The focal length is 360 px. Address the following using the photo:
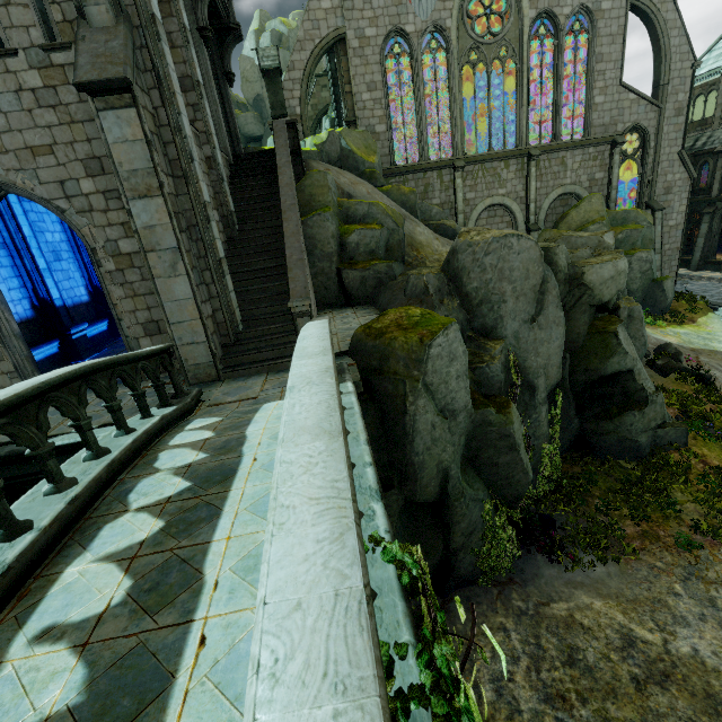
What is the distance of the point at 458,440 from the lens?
8297 mm

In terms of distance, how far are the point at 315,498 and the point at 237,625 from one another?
177 cm

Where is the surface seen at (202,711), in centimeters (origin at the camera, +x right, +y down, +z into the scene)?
(-93, 206, 212)

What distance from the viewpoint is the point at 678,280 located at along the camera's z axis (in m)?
29.0

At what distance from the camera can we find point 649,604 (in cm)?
843

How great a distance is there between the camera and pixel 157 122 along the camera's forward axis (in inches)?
297

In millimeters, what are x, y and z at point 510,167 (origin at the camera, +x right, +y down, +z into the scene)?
(9601, -12427, 23188)

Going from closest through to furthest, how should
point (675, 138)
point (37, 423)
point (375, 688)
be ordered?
point (375, 688) → point (37, 423) → point (675, 138)

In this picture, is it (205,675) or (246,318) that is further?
(246,318)

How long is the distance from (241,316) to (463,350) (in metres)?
5.90

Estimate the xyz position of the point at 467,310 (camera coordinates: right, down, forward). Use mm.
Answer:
(3105, -1462, 10516)

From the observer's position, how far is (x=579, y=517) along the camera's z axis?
10.5m

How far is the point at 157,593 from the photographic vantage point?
9.43 ft

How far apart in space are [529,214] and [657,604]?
22.3 metres

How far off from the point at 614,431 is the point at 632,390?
147 centimetres

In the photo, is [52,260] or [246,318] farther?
[52,260]

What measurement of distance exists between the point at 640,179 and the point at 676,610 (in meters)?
27.3

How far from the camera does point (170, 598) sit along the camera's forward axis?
2.82m

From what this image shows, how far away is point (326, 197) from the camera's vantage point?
14148 mm

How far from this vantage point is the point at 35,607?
2.92m

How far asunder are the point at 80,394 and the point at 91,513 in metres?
1.46

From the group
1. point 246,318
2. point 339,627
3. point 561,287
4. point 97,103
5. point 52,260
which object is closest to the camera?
point 339,627

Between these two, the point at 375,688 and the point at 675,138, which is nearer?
the point at 375,688
